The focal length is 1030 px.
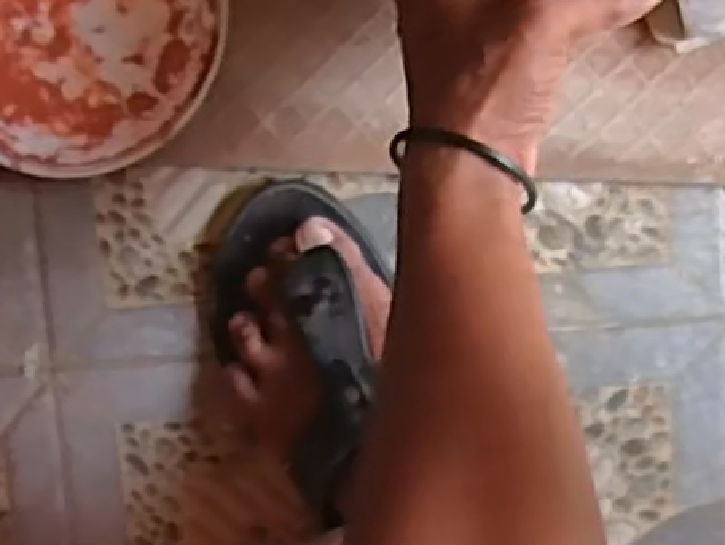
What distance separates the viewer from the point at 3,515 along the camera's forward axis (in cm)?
60.0

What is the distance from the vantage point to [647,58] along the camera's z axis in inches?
23.26

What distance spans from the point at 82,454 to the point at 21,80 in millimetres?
220

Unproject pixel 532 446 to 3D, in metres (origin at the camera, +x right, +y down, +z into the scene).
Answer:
(0.054, 0.056, 0.335)

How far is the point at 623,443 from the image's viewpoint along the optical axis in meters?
0.622

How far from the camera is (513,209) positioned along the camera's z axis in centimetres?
41.9

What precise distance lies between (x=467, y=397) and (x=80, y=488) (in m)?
0.338

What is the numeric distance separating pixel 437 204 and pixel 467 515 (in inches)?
5.45

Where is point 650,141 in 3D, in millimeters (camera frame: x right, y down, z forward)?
(159, -72, 597)

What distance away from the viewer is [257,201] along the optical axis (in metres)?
0.588

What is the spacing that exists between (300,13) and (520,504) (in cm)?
34.4

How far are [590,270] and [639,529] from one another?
159 millimetres

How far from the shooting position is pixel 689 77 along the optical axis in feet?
1.965

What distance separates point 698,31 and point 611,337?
17.3 cm

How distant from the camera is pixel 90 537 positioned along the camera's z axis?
0.602 m

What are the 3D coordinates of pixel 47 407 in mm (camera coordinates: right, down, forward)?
(-188, 80, 596)

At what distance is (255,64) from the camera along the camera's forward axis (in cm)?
58.2

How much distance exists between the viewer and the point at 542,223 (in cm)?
60.5
